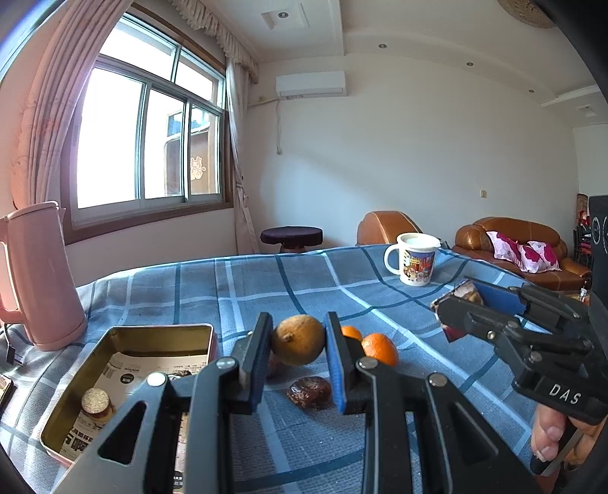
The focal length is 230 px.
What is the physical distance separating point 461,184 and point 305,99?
206.4cm

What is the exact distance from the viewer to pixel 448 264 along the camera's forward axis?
1.525ft

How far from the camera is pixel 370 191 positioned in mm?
2376

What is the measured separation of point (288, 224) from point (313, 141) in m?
0.990

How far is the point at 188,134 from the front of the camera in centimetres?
155.6

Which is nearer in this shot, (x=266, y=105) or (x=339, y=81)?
(x=339, y=81)

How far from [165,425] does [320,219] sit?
2591mm

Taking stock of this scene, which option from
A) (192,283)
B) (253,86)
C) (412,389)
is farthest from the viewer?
(253,86)

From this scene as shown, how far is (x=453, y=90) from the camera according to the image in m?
1.787

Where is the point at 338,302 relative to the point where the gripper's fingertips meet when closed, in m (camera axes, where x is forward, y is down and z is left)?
(0.267, 0.039, -0.072)

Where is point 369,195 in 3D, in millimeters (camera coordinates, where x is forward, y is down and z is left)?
(2391, -703, -797)

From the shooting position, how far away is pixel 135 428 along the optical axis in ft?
0.144

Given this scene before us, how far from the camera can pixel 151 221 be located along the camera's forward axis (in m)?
1.258

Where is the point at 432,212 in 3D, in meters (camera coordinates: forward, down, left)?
(2.293, -0.538, -1.542)

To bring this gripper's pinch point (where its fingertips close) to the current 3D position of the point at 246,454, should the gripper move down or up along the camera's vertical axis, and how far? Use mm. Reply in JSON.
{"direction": "down", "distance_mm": 116}

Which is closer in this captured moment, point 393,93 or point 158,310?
point 158,310

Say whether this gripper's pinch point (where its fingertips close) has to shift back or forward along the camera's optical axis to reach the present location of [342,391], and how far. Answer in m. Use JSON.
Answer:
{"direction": "back", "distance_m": 0.061}

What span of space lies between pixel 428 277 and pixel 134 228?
1.431 m

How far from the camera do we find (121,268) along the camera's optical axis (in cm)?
102.7

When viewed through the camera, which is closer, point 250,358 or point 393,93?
point 250,358

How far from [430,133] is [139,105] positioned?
2.802m

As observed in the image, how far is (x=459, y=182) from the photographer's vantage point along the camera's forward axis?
83.49 inches

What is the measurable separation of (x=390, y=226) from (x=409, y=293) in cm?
106.9

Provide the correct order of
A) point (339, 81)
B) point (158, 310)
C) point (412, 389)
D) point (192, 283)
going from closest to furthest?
point (412, 389), point (158, 310), point (192, 283), point (339, 81)

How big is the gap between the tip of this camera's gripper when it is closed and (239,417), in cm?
12.4

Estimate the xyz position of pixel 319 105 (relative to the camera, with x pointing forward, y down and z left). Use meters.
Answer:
(2.198, -1.748, -0.252)

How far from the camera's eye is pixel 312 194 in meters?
2.511
